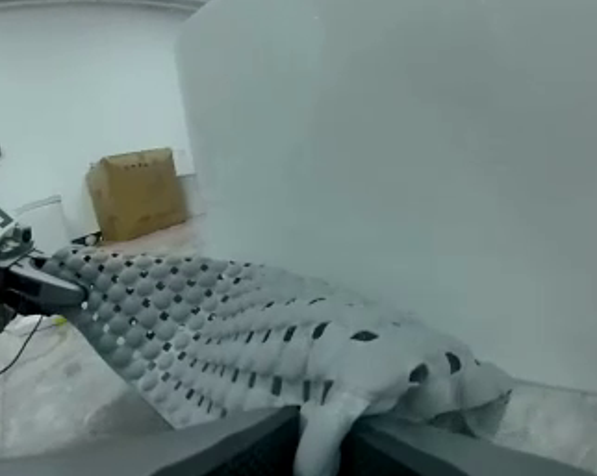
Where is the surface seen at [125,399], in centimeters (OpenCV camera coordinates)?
(-27.1, 23.8, 35.1)

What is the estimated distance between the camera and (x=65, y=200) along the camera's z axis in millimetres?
2257

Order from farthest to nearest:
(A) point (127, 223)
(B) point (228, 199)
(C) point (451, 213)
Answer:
(A) point (127, 223)
(B) point (228, 199)
(C) point (451, 213)

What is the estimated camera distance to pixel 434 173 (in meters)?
0.27

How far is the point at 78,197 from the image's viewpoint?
234.7cm

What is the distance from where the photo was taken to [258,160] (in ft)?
1.39

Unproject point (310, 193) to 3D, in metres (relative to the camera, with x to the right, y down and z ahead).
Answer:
(0.016, -0.061, 0.383)

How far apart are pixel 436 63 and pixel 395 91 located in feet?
0.16

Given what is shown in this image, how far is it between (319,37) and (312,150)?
0.451 feet

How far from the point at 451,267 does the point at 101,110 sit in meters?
3.31

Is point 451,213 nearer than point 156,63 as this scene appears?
Yes

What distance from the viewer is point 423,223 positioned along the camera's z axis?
0.975 ft

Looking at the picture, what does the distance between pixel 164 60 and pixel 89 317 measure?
3.57 m

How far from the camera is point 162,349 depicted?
29.7cm

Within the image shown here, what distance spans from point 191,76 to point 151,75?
10.285 ft

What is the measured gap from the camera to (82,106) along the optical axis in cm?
229.4

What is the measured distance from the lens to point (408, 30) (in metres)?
0.24

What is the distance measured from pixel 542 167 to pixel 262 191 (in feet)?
1.20

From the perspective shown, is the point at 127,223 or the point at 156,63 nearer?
the point at 127,223

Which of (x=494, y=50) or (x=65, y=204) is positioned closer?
(x=494, y=50)

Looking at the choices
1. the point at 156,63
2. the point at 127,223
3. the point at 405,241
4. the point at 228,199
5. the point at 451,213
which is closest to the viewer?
the point at 451,213

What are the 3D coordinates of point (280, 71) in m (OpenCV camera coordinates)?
(-0.025, -0.218, 0.345)

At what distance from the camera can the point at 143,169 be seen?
6.802ft
